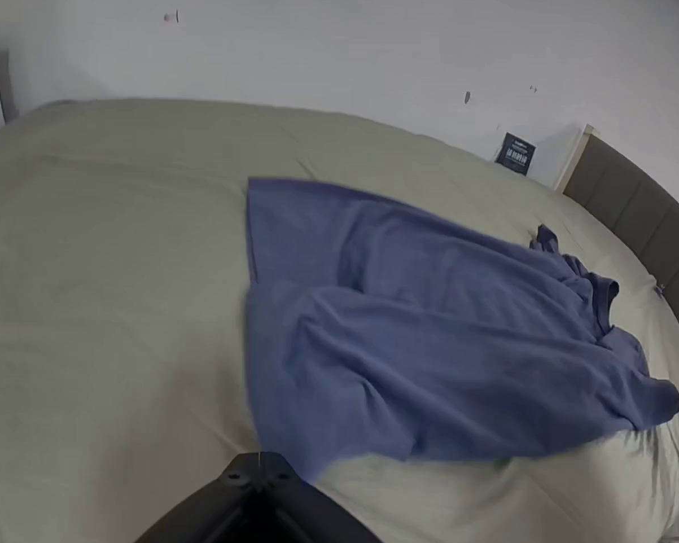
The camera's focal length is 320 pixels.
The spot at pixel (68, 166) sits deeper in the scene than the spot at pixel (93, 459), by 16.8 centimeters.
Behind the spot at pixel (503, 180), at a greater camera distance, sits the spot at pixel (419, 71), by 12.3 centimeters.
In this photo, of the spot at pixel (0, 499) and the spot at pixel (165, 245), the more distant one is the spot at pixel (165, 245).
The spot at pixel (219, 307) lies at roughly 21.1 centimeters from the camera.
